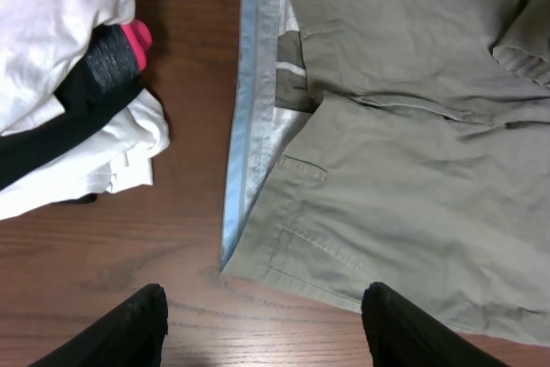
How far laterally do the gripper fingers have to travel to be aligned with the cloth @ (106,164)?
Looks like 0.143 meters left.
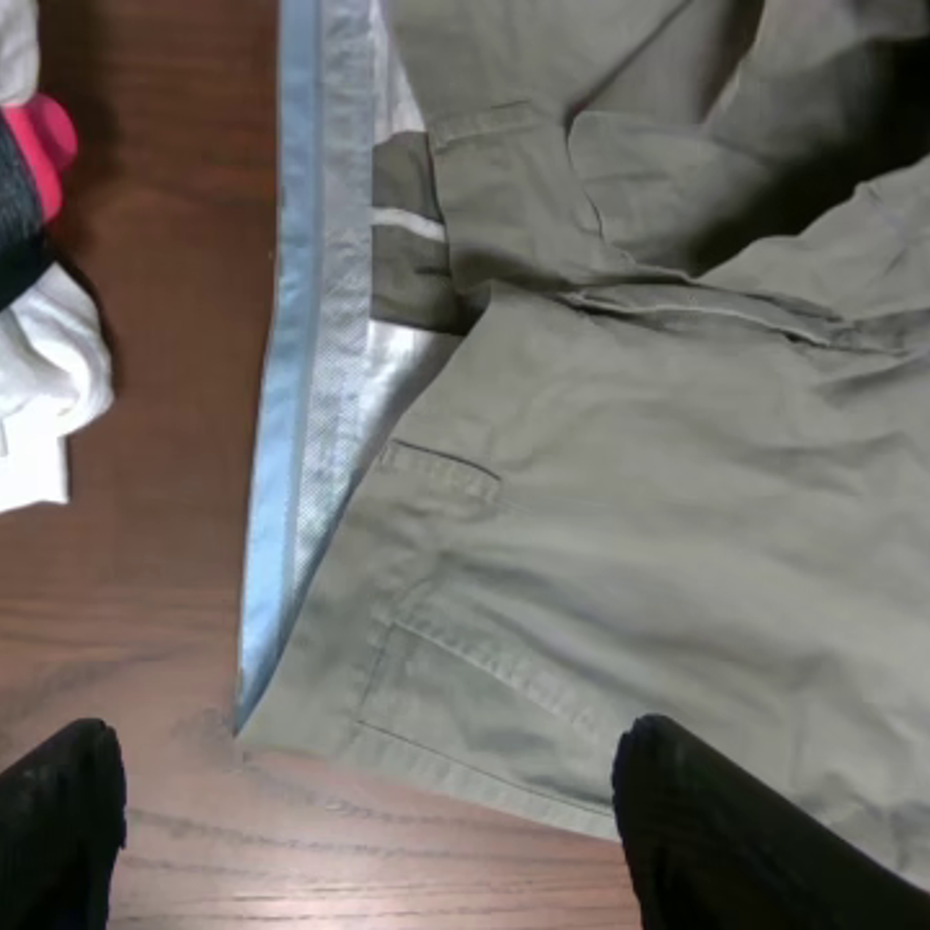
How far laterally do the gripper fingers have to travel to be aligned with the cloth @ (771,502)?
Looks like 0.176 meters right.
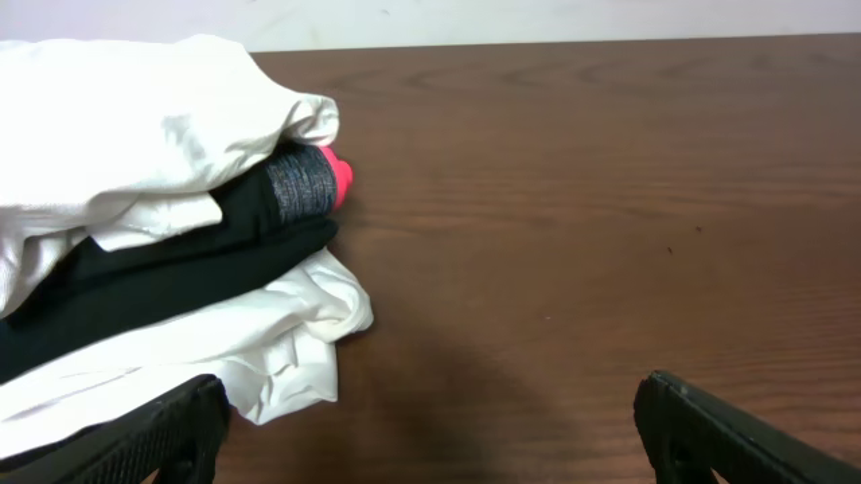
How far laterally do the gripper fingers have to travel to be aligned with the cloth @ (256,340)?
Looks like 0.085 meters left.
